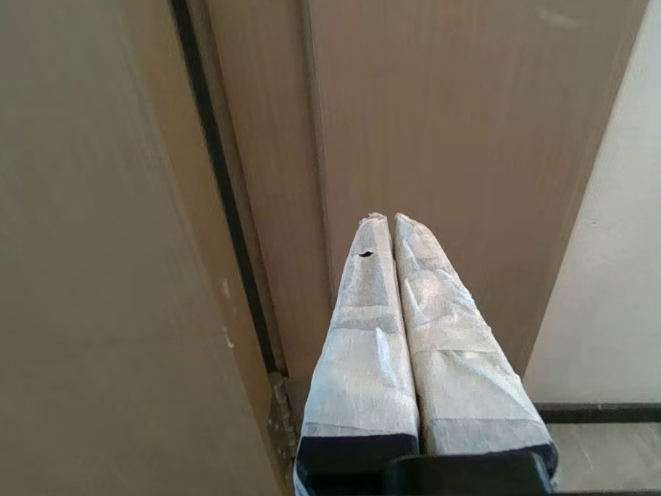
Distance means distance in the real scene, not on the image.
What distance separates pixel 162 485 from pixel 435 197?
46.2cm

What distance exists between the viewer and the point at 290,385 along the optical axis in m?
0.54

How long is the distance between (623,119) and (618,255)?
188 mm

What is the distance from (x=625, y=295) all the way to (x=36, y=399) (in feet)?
2.30

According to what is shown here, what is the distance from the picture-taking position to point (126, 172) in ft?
0.96

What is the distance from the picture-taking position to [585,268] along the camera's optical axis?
59.4 cm

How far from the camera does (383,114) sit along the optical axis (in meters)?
0.32

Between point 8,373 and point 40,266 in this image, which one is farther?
point 8,373

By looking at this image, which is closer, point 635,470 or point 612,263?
point 612,263

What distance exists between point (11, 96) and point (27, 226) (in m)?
0.09

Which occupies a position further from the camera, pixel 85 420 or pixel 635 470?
pixel 635 470

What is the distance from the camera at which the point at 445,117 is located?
0.32 metres

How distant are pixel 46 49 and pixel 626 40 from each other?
12.90 inches

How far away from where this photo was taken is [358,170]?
0.34m

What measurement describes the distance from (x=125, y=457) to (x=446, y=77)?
49.8 cm

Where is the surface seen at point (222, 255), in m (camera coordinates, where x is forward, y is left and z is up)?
(0.375, 0.084, -0.006)

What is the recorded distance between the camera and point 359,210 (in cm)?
36.5

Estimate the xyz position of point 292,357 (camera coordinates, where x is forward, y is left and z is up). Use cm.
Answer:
(51.0, 4.0, -11.8)

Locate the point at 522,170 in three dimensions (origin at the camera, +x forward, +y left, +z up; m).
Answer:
(0.335, -0.139, 0.056)

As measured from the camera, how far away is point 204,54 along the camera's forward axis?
31.3 centimetres

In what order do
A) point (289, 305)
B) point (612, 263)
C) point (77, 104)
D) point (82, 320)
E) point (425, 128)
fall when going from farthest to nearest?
point (612, 263) > point (289, 305) > point (82, 320) > point (425, 128) > point (77, 104)

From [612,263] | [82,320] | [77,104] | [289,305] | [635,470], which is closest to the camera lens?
[77,104]

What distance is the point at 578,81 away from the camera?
29.5cm
